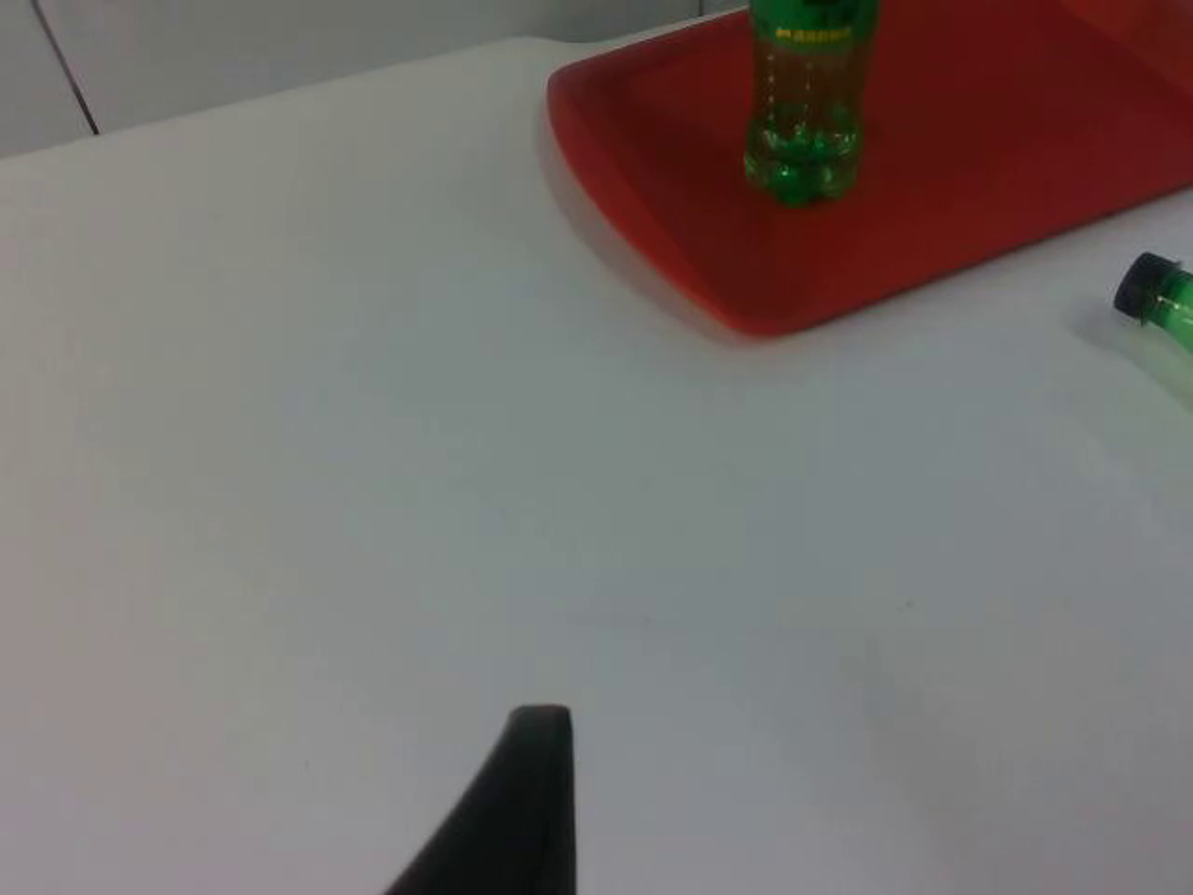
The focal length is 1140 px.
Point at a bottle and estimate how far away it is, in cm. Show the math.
Position in the image: (809, 41)
Opposite edges: (754, 99), (860, 103)
Apparent span = sqrt((860 - 754)^2 + (103 - 99)^2) = 106 px
Actual span ≈ 5.3 cm
Distance = focal length * actual span / apparent span = 1140 * 5.3 / 106 = 57.0 cm
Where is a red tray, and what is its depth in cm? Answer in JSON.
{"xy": [1026, 120], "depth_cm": 65.4}
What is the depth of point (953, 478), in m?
0.50
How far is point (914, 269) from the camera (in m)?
0.57
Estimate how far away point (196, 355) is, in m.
0.57
